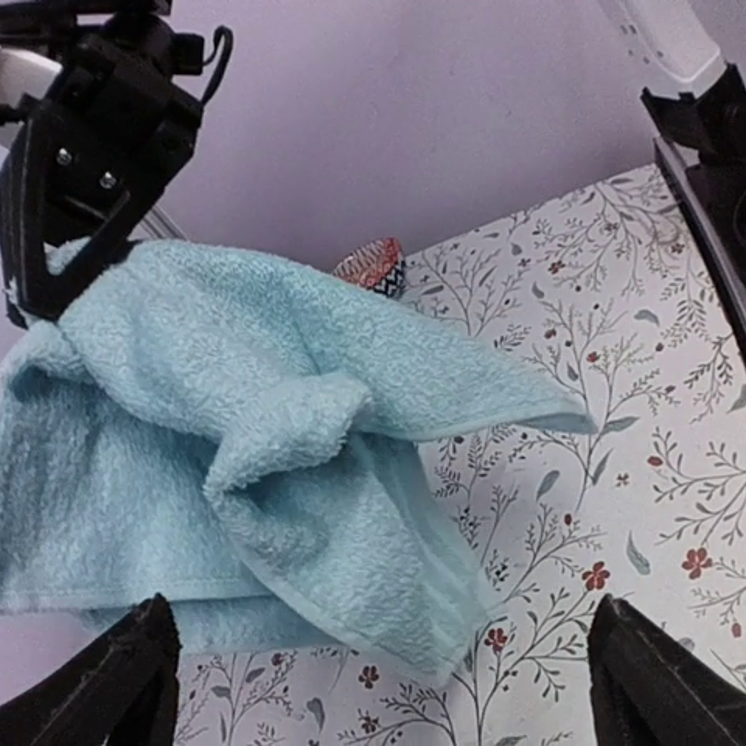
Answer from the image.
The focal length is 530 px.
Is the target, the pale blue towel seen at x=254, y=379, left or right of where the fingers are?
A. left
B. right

A

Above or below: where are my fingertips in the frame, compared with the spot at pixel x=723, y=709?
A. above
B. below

A

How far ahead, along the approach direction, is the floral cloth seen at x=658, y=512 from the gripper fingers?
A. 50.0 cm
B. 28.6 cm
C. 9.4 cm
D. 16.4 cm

D

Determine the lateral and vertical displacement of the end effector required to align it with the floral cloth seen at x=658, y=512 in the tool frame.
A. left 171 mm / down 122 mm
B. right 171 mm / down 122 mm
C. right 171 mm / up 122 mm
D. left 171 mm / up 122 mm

B

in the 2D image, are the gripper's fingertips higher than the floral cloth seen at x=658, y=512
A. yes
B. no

B

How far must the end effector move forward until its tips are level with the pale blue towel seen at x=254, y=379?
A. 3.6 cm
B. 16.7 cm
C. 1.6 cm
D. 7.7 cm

D

